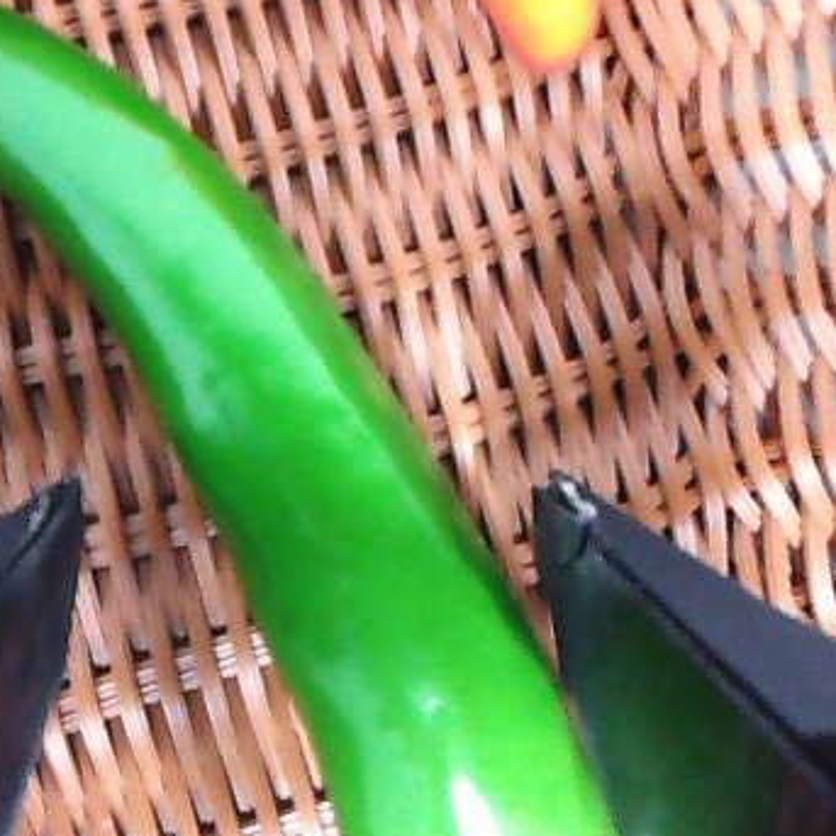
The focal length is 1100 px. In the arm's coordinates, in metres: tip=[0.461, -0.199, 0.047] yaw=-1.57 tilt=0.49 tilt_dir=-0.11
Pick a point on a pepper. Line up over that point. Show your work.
Pepper: at (454, 764)
Spot straight below the gripper: (312, 512)
Gap right in the picture ≈ 0.013 m
Gap up in the picture ≈ -0.024 m
Picture right, in the arm's axes = (cos(yaw), sin(yaw)) = (cos(-1.57), sin(-1.57)) = (0.001, -1.000)
Picture up, in the arm's axes = (-sin(yaw), cos(yaw)) = (1.000, 0.001)
Move = gap right × picture right + gap up × picture up = 0.013 × (0.001, -1.000) + (-0.024) × (1.000, 0.001) = (-0.024, -0.013) m
Goal = tip + move = (0.461, -0.199) + (-0.024, -0.013) = (0.437, -0.212) m
Distance to move = √((-0.024)² + (-0.013)²) = 0.027 m
Lined up already (within 0.02 m)? 0.027 ≥ 0.02, so no
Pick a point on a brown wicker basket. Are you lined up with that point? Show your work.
Brown wicker basket: at (737, 274)
Spot straight below the gripper: (312, 512)
Gap right in the picture ≈ 0.057 m
Gap up in the picture ≈ 0.030 m
Picture right, in the arm's axes = (cos(yaw), sin(yaw)) = (cos(-1.57), sin(-1.57)) = (0.001, -1.000)
Picture up, in the arm's axes = (-sin(yaw), cos(yaw)) = (1.000, 0.001)
Move = gap right × picture right + gap up × picture up = 0.057 × (0.001, -1.000) + 0.030 × (1.000, 0.001) = (0.030, -0.057) m
Goal = tip + move = (0.461, -0.199) + (0.030, -0.057) = (0.491, -0.256) m
Distance to move = √(0.030² + (-0.057)²) = 0.064 m
Lined up (within 0.02 m)? 0.064 ≥ 0.02, so no
